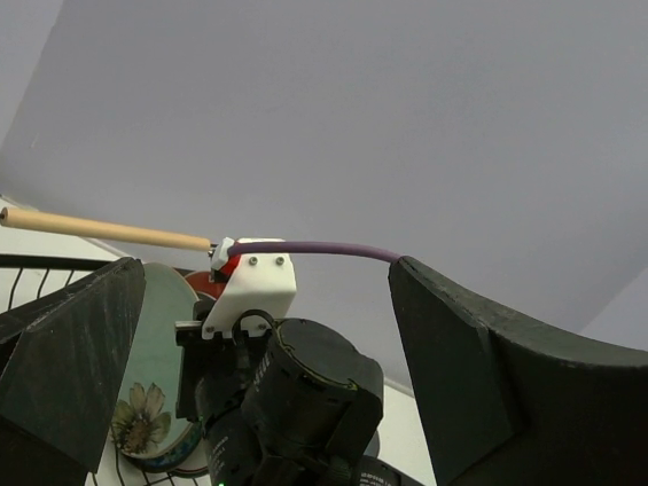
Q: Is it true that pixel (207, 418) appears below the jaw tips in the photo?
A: yes
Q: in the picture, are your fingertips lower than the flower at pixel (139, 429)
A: no
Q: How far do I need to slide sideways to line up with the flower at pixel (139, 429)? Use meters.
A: 0.144 meters to the left
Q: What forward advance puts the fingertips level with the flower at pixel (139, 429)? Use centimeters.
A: ~3.9 centimeters
